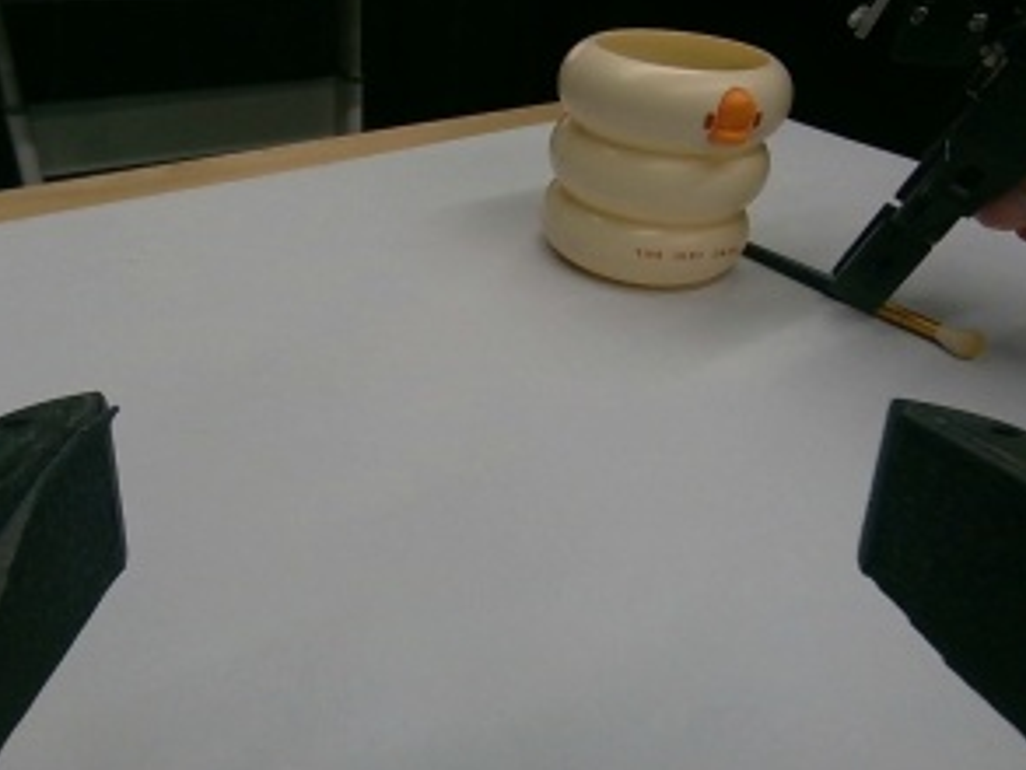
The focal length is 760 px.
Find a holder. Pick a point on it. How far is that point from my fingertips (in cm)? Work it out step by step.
Where the fingertips would meet: pixel (482, 436), depth ≈ 11.4 cm
Holder: pixel (667, 159), depth ≈ 32.6 cm
Ahead = object depth - fingertip depth = 32.6 - 11.4 = 21.2 cm
Right of the fingertips ≈ 9.7 cm
Down from the fingertips ≈ -10.5 cm
Distance = sqrt(ahead^2 + right^2 + down^2) = sqrt(21.2^2 + 9.7^2 + (-10.5)^2) = 25.6 cm
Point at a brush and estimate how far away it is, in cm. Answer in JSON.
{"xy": [901, 316], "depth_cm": 34.7}
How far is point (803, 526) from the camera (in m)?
0.24
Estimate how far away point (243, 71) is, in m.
1.71
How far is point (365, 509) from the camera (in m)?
0.23
